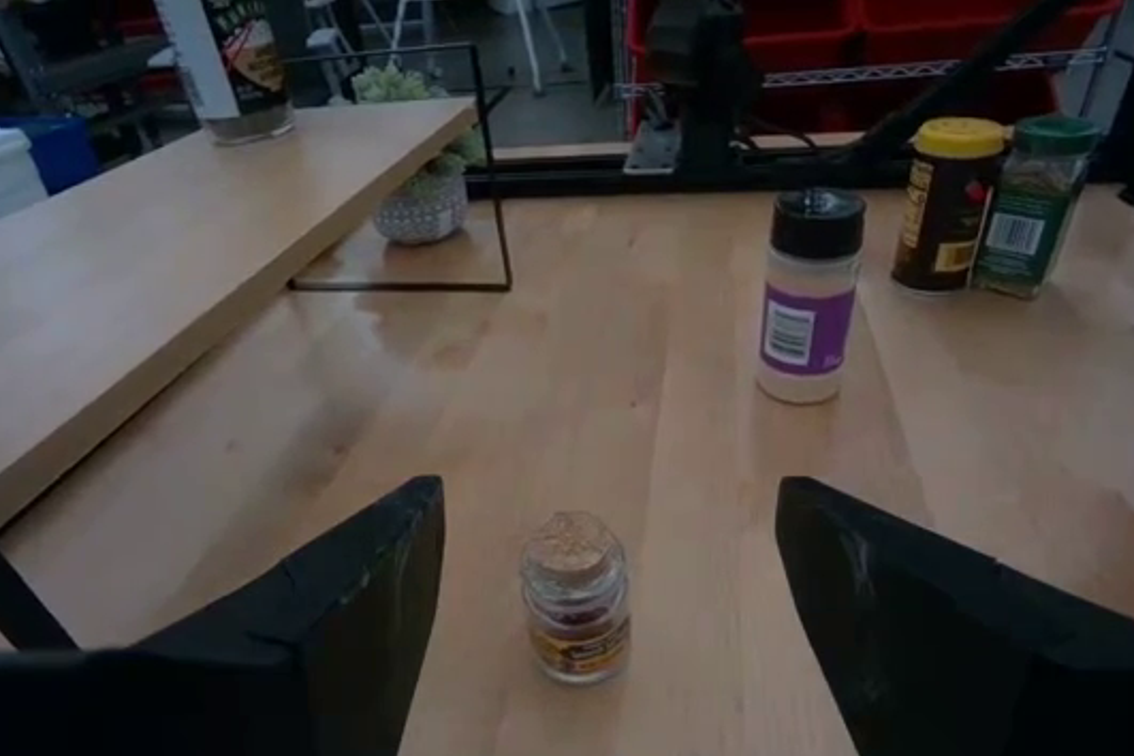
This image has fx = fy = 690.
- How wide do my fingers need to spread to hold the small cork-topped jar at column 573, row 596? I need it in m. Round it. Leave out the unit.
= 0.04
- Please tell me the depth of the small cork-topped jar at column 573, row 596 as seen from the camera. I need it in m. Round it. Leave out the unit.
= 0.24
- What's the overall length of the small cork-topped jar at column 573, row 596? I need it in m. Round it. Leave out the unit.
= 0.07
